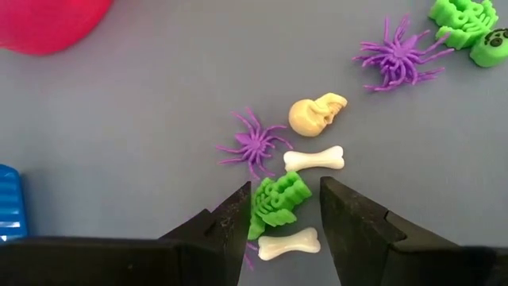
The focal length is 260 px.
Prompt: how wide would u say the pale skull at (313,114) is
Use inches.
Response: 0.5 in

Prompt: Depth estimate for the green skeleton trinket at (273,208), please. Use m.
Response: 0.105 m

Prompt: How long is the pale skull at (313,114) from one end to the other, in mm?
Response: 22 mm

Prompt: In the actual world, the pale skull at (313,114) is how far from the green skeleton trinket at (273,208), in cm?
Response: 4.2 cm

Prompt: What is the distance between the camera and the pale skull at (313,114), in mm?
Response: 106 mm

